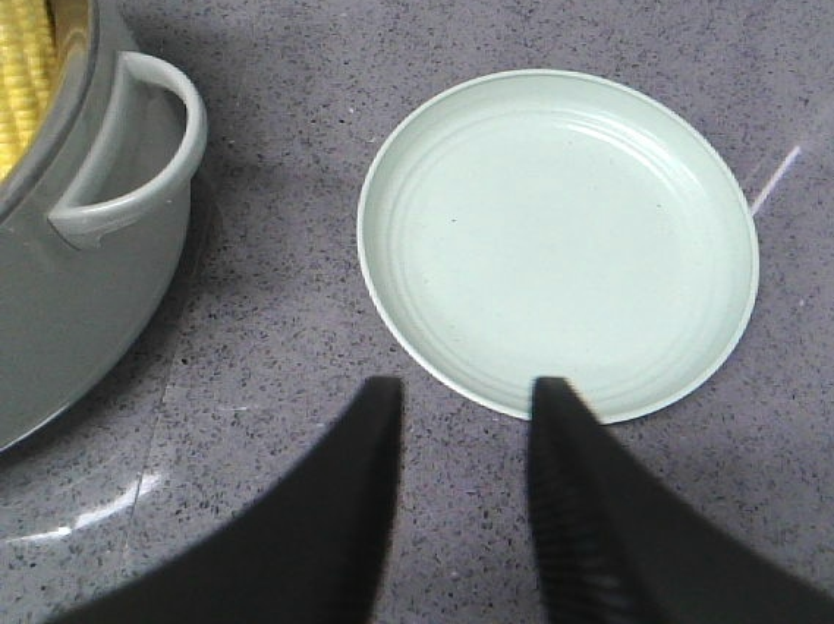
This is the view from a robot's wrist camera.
Question: Should the jaws be shifted right to match up with the pot at pixel (96, 198)?
a: No b: Yes
Answer: a

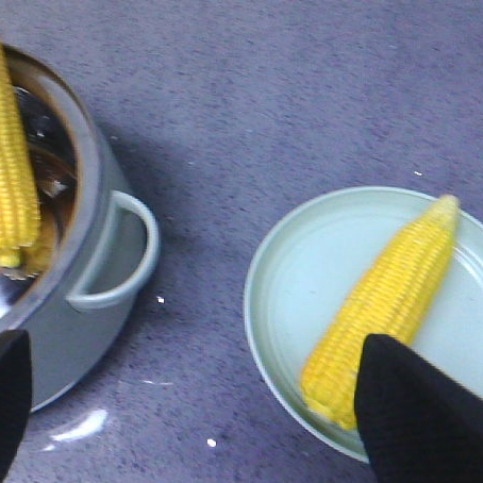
Question: Should the jaws be shifted right to match up with the green plate at pixel (479, 334)?
a: No b: Yes
Answer: b

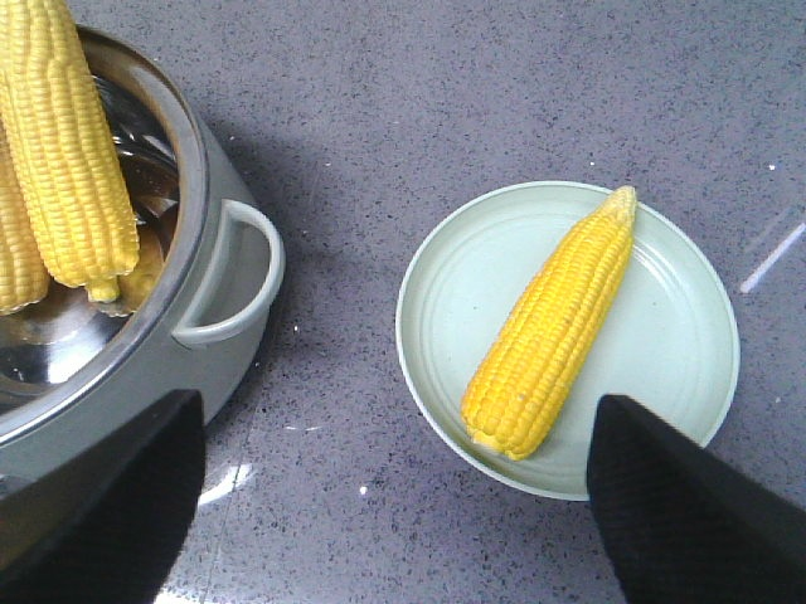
Question: Should the jaws be shifted right to match up with the white plate at pixel (664, 351)?
a: No b: Yes
Answer: b

